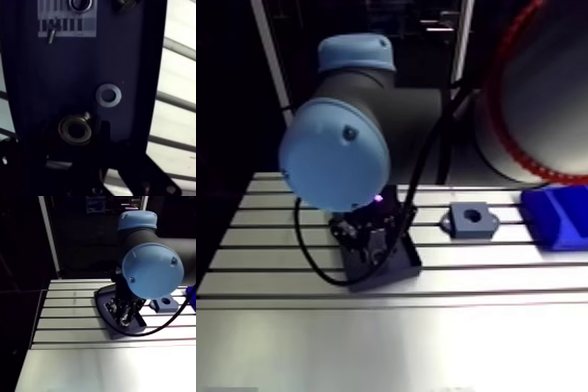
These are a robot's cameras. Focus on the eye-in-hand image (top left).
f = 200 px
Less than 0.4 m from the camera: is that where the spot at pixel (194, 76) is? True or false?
true
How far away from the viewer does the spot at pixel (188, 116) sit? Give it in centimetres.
20 cm
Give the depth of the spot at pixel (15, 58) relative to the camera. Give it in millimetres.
164 mm
